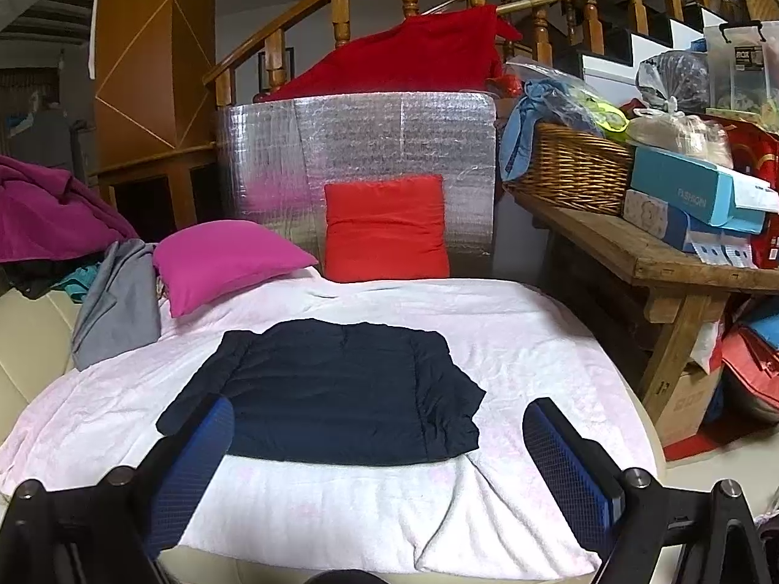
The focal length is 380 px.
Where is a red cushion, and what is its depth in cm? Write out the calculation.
Position in the image: (387, 226)
Endpoints: (326, 232), (445, 226)
Apparent span = sqrt((445 - 326)**2 + (232 - 226)**2) = 119 px
True span ~ 39.6 cm
Depth = focal length * true span / apparent span = 380 * 39.6 / 119 = 126.5 cm
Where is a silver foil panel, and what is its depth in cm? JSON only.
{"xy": [369, 140], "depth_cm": 124.1}
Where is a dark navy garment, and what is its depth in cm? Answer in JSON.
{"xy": [338, 391], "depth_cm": 56.8}
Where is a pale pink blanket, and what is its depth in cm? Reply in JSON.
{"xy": [522, 342], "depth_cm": 76.4}
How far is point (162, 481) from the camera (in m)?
0.07
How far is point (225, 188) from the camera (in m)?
1.32
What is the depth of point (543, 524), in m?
0.39
